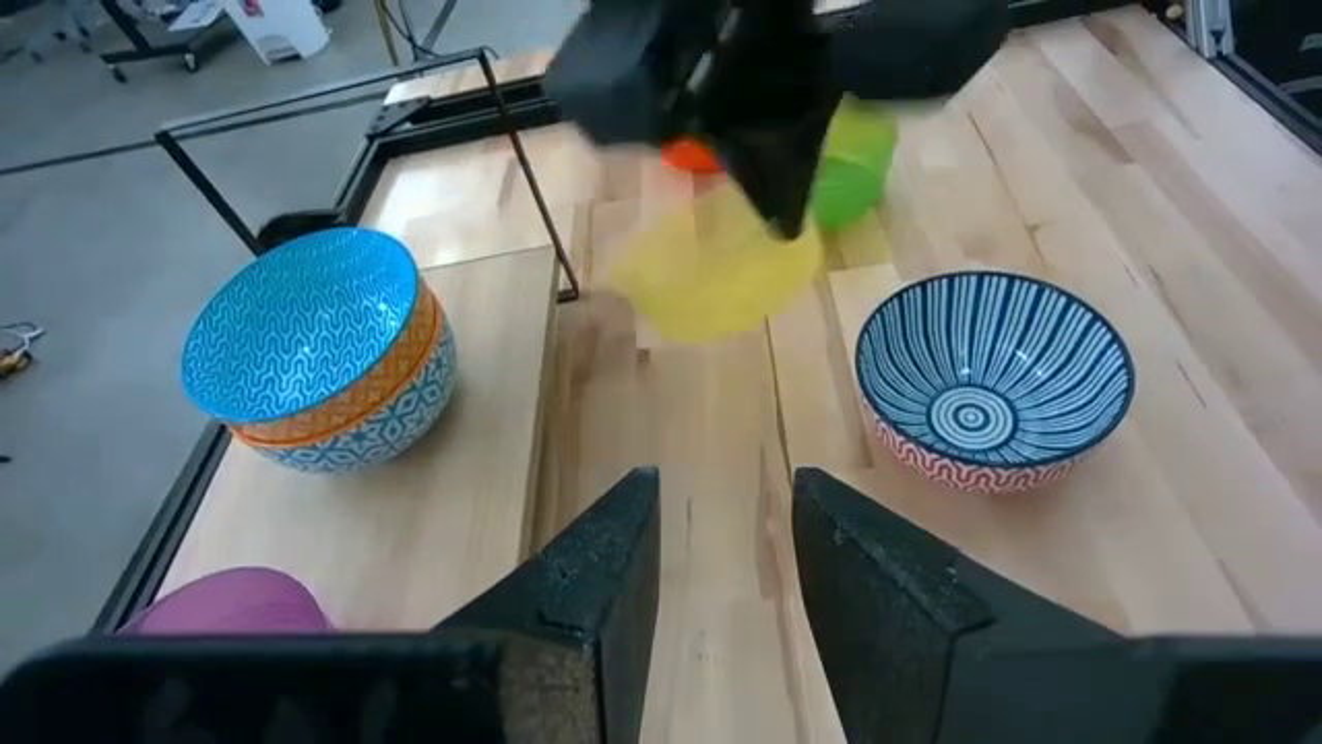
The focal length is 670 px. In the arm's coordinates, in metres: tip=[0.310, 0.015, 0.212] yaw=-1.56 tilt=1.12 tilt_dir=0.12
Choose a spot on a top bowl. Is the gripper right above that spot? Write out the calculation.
Top bowl: at (300, 323)
Going straight down, the gripper lands: below the image
Error right in the image ≈ -0.238 m
Error up in the image ≈ 0.209 m
Image right, in the arm's axes = (cos(yaw), sin(yaw)) = (cos(-1.56), sin(-1.56)) = (0.011, -1.000)
Image up, in the arm's axes = (-sin(yaw), cos(yaw)) = (1.000, 0.011)
Move = error right × image right + error up × image up = -0.238 × (0.011, -1.000) + 0.209 × (1.000, 0.011) = (0.206, 0.240) m
Goal = tip + move = (0.310, 0.015) + (0.206, 0.240) = (0.516, 0.255) m
Distance to move = √(0.206² + 0.240²) = 0.316 m
Lined up (within 0.02 m)? 0.316 ≥ 0.02, so no
